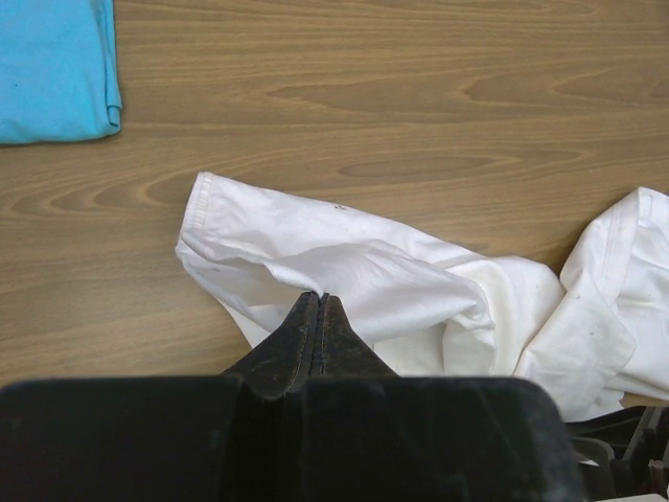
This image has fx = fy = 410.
Question: How far is the surface at (x=540, y=447) from where the picture was taken? No need to be exact. Say it as you would aloud.
Answer: Three centimetres.

Question: So is the surface at (x=64, y=77) further from the camera than 10 centimetres, would you say? True or false?
Answer: True.

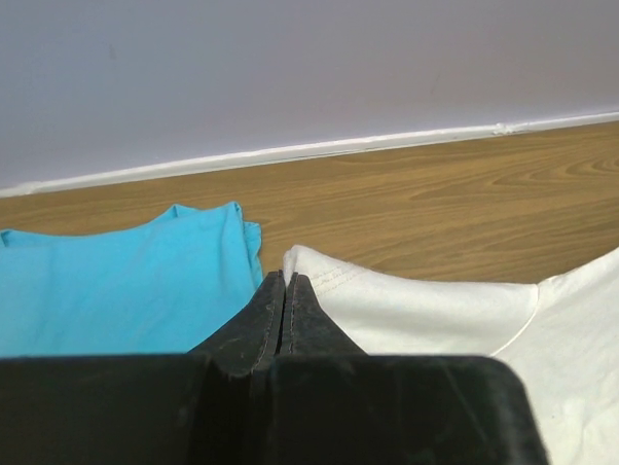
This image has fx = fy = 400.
Question: How far is the surface at (x=162, y=38) from where the picture was taken? No need to be exact. Say it as you would aloud.
Answer: Thirty-two centimetres.

Question: So is the surface at (x=248, y=107) further from the camera than 80 centimetres, would you say? True or false?
Answer: False.

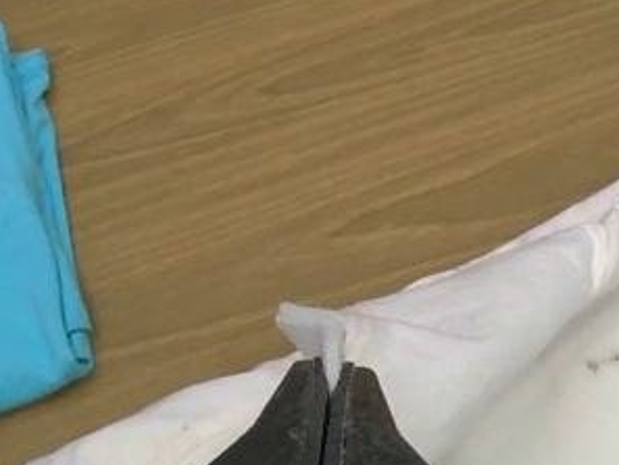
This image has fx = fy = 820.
Question: How far is the surface at (x=259, y=96) from where the picture was taken? No need to be exact. Say it as you would aloud.
Answer: Forty-two centimetres.

Question: So is the surface at (x=286, y=263) further from the camera than 80 centimetres, would you say? True or false?
Answer: False.

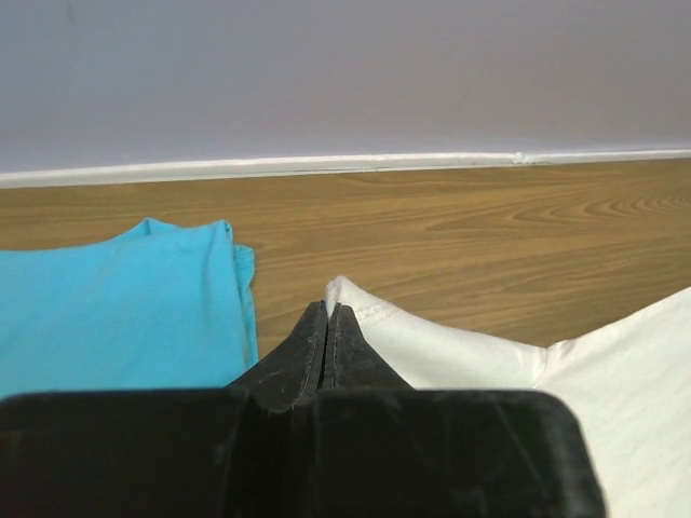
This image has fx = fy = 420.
Question: How far is the surface at (x=332, y=75) from where the picture was taken? No need to be exact. Say it as you would aloud.
Answer: Thirty-three centimetres.

Question: So is the surface at (x=664, y=291) further from the camera than 19 centimetres, would you say? True or false?
Answer: True.

